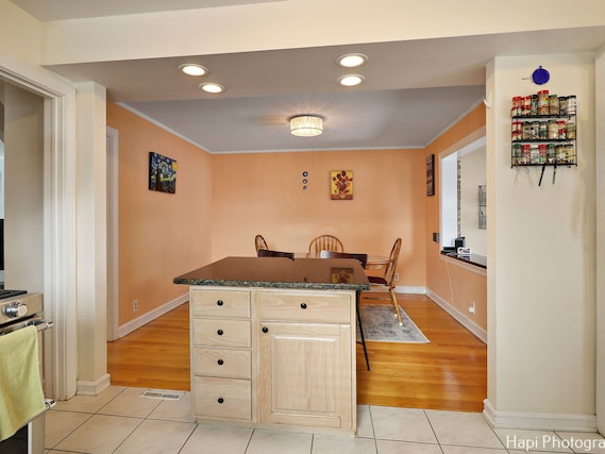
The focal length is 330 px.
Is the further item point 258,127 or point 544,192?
point 258,127

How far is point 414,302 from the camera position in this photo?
14.3ft

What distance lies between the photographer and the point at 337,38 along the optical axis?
5.39 ft

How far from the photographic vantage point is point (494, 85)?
70.7 inches

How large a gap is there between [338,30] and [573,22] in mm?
1076

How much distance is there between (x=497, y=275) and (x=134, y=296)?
3100 mm

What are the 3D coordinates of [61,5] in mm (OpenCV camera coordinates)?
(-1302, -1191, 1740)

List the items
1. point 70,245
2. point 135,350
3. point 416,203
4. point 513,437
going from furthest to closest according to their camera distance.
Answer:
1. point 416,203
2. point 135,350
3. point 70,245
4. point 513,437

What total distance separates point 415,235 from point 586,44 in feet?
11.0

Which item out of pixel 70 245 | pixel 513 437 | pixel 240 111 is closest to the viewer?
pixel 513 437

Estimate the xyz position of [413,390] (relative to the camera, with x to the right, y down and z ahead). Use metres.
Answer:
(0.73, 1.08, 2.18)

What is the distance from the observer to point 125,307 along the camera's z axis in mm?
3109

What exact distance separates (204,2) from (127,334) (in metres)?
2.86

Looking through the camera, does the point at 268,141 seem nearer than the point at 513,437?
No

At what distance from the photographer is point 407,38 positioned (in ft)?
5.26

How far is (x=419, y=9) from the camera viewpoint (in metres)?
1.61

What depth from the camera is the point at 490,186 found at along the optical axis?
185cm

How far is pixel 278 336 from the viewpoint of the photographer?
166 centimetres

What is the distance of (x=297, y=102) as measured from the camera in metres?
3.04

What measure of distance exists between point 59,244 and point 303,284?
1581 millimetres

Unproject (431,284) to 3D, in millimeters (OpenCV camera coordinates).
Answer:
(1782, 798, 4607)

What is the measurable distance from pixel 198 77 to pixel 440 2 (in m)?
1.37
